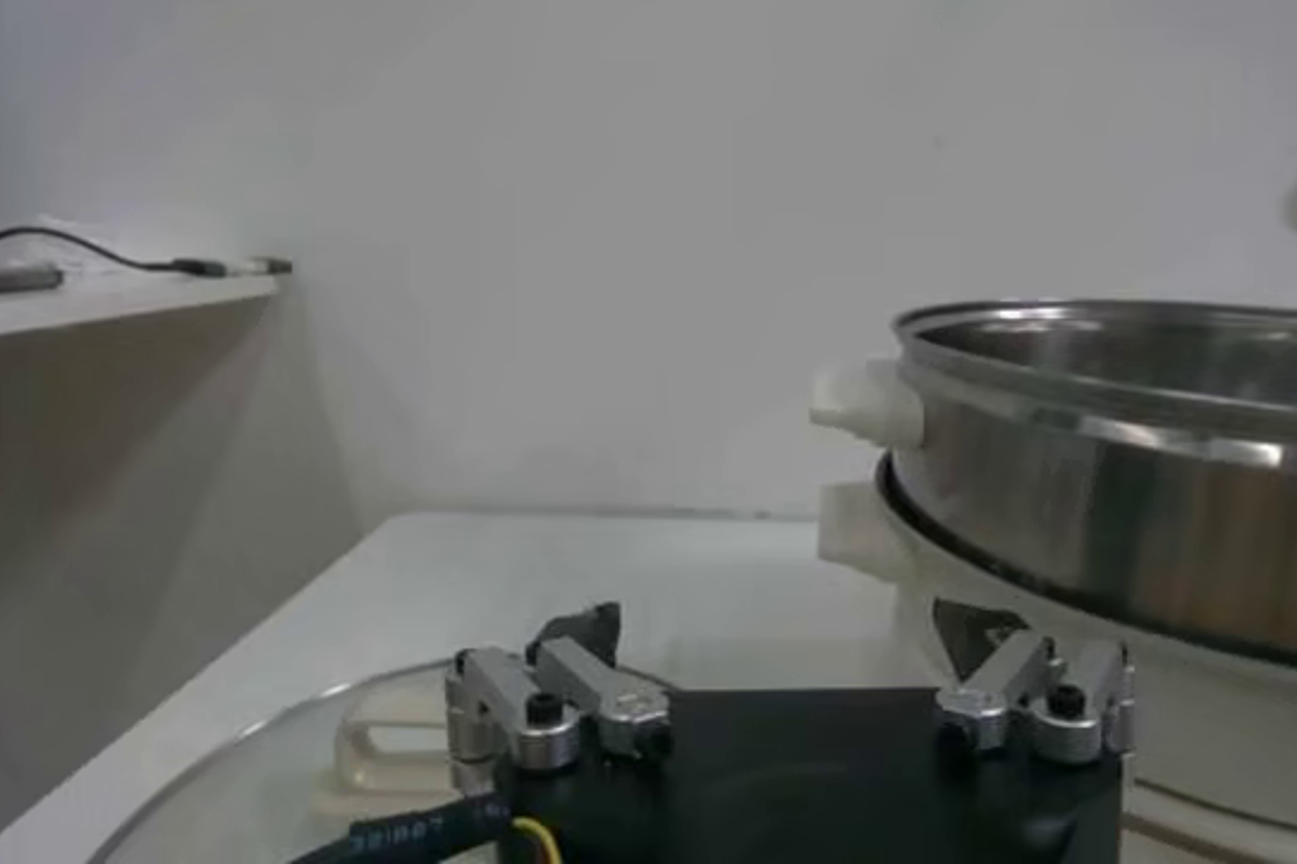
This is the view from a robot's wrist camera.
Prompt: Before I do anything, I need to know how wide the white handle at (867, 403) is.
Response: Approx. 4.5 cm.

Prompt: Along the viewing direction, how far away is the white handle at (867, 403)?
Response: Approx. 32.1 cm.

